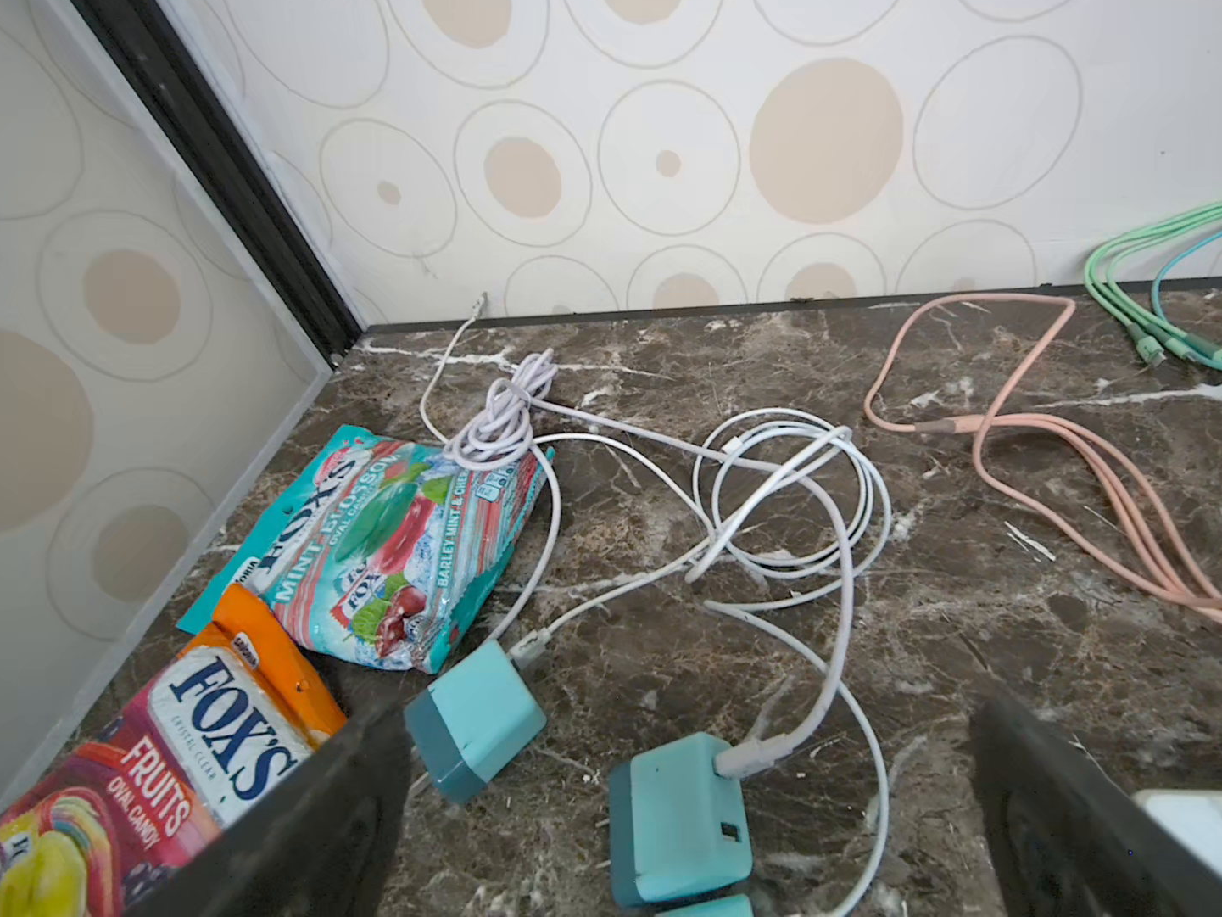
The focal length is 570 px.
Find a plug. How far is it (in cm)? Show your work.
Location: (682, 847)
Edge pixels: (610, 830), (743, 806)
Apparent span = sqrt((743 - 610)^2 + (830 - 806)^2) = 135 px
Physical span ≈ 4.8 cm
Depth = focal length * physical span / apparent span = 570 * 4.8 / 135 = 20.3 cm
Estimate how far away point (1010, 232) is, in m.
0.426
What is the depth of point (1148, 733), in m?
0.223
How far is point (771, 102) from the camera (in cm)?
38.3
